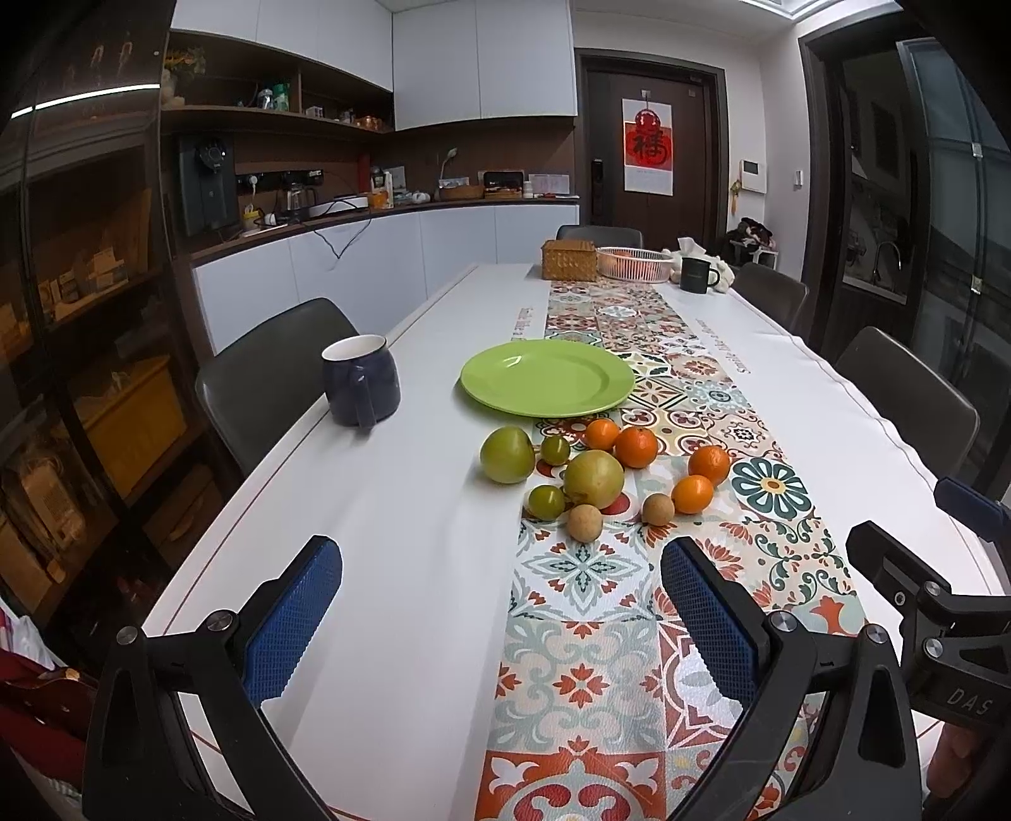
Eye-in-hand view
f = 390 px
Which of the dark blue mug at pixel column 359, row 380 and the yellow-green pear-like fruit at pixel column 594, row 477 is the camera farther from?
The dark blue mug.
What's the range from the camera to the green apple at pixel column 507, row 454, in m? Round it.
~0.32 m.
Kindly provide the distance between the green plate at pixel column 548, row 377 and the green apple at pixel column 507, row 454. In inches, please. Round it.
~8 in.
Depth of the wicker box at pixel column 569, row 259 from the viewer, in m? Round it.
~1.01 m.
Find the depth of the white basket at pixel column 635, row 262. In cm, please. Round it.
~101 cm.
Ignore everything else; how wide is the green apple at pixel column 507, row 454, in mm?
~49 mm.
